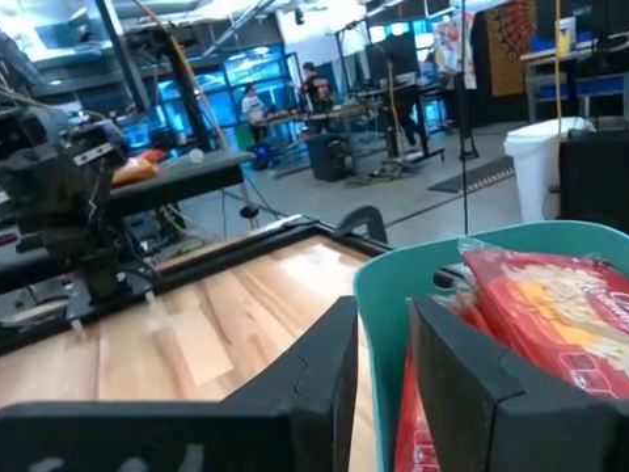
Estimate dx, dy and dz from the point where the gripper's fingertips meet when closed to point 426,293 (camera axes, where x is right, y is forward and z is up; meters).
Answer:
(0.072, 0.231, -0.027)

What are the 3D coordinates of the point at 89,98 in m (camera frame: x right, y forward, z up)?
(-2.494, 4.925, 1.529)

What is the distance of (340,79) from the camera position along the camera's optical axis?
17.280 ft

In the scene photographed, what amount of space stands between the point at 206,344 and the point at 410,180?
4044 mm

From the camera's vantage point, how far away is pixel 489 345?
74 millimetres

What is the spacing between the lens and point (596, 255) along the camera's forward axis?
11.05 inches

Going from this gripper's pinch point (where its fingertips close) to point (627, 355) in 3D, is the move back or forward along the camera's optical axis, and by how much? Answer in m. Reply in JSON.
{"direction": "forward", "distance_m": 0.066}

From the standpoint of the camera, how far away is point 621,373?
0.542 feet

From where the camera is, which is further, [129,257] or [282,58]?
[282,58]

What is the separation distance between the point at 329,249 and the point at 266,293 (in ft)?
0.517

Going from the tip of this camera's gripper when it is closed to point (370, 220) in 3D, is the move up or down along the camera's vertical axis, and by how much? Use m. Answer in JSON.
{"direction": "up", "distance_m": 0.046}

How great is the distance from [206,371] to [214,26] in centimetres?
556.5

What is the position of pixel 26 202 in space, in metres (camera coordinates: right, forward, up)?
(-0.318, 0.495, 0.037)

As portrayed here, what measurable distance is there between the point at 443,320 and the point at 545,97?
211.78 inches

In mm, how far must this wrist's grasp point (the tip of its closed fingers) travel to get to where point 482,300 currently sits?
164

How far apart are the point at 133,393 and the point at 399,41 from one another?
178.94 inches

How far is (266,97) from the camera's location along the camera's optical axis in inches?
215.03

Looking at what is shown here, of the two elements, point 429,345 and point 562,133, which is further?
point 562,133

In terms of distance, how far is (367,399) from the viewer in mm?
368

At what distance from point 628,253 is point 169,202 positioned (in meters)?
0.923

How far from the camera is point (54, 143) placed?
1.708 ft

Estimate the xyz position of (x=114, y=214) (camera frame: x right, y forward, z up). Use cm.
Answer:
(-42.0, 93.0, 4.6)

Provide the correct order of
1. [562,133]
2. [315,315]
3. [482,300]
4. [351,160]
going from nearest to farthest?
[482,300]
[315,315]
[562,133]
[351,160]

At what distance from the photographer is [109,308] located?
0.681 meters

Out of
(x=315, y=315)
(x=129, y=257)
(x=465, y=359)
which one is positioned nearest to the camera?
(x=465, y=359)

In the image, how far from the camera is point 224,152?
1.165m

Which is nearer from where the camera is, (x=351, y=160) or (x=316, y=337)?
(x=316, y=337)
